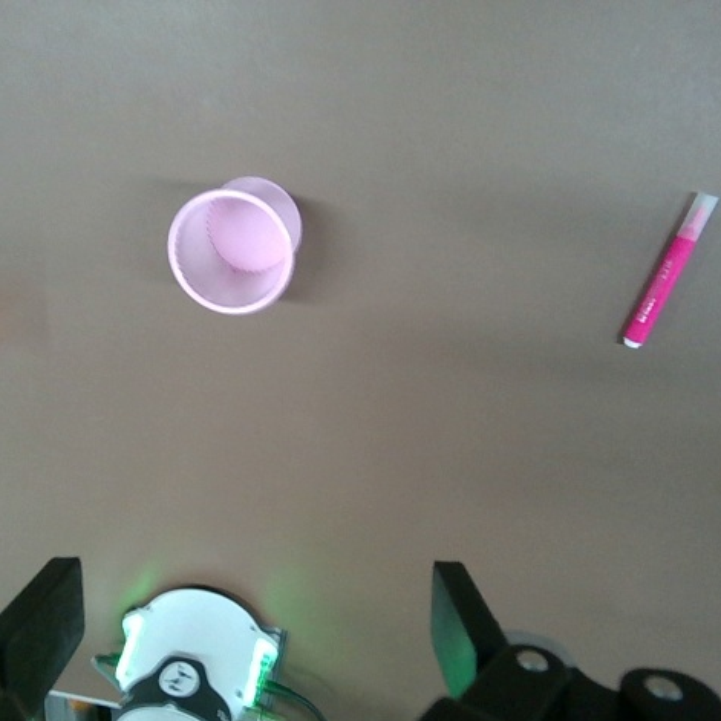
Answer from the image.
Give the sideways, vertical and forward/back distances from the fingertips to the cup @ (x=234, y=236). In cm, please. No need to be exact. left by 4, up by 15, forward by 36
